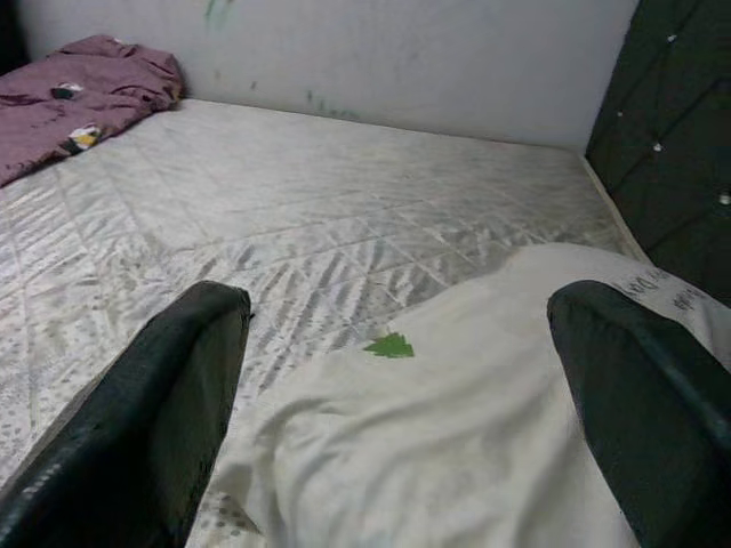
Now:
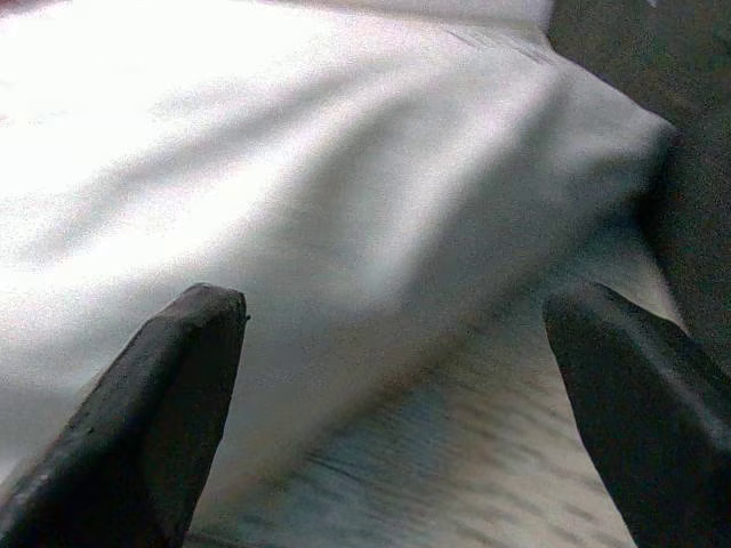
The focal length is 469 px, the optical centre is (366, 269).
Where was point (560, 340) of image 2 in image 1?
on the gripper
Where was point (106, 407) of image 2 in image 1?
on the gripper
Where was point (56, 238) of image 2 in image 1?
out of view
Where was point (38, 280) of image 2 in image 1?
out of view
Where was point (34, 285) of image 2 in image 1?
out of view
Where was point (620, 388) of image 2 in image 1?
on the gripper
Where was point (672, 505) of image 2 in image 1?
on the gripper
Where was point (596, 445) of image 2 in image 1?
on the gripper
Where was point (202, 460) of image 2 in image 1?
on the gripper
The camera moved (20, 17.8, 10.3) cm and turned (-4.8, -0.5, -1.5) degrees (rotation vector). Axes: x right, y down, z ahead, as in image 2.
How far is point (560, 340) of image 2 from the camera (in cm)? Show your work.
In image 1: it moves with the camera, so can't triangulate
Estimated depth ~ 9.8 cm
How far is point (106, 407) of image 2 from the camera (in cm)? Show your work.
In image 1: it moves with the camera, so can't triangulate
Estimated depth ~ 5.8 cm
